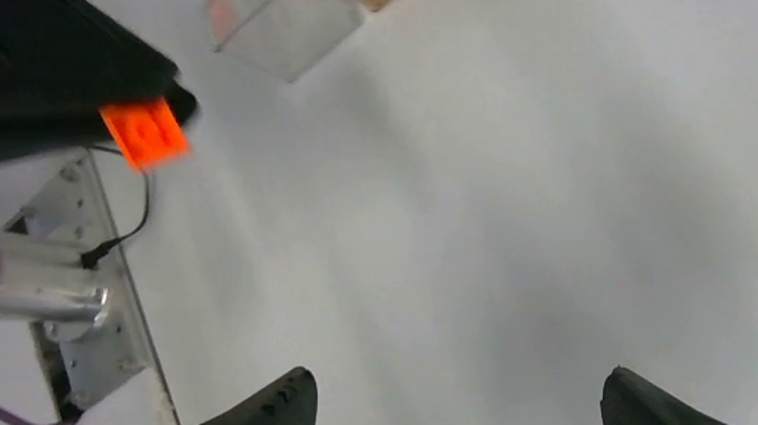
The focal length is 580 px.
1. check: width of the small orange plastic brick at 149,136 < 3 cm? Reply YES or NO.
YES
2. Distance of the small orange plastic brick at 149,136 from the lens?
Close to 16 cm.
